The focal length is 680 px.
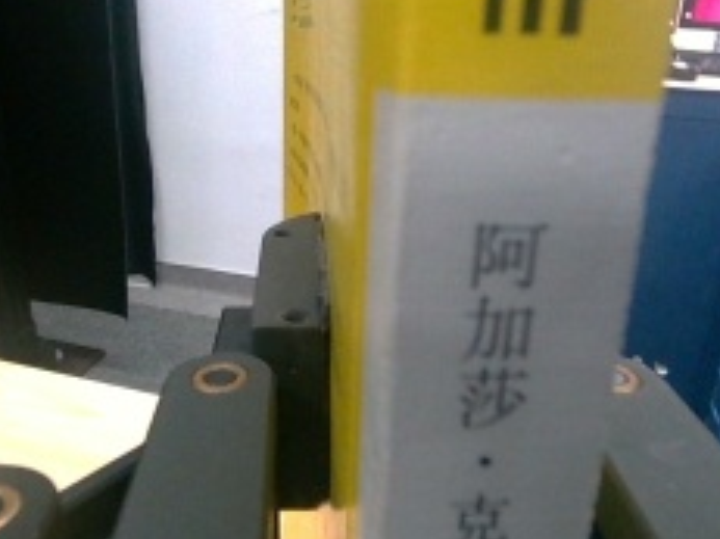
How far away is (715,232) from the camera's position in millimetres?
320

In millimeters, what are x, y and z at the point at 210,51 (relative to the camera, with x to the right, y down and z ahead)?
(-409, -594, 1791)

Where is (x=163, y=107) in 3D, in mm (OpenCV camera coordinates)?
(-570, -470, 1906)

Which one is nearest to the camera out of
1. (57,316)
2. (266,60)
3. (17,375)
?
(17,375)

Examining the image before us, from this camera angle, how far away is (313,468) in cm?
8.2

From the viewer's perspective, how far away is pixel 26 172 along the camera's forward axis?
58.01 inches

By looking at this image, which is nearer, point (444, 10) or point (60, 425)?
point (444, 10)

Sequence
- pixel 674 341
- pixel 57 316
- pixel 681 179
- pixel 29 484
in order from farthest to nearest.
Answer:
1. pixel 57 316
2. pixel 674 341
3. pixel 681 179
4. pixel 29 484

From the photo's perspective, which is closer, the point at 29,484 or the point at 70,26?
the point at 29,484

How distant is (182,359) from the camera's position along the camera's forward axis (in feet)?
5.798

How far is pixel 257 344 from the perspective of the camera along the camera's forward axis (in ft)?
0.259

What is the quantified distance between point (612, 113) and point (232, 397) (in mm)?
47

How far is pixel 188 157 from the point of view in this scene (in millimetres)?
1943

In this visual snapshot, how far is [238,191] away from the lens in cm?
193.2

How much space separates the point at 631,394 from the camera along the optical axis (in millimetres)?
76

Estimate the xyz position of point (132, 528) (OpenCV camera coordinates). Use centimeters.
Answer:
(-1.8, 2.0, 5.3)

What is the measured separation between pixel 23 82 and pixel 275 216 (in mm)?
762

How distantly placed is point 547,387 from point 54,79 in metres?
1.534

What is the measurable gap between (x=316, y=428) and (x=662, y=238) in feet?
0.947

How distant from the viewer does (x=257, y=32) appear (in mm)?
1730

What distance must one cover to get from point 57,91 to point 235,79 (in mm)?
538

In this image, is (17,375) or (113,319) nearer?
(17,375)

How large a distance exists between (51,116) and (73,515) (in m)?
1.530
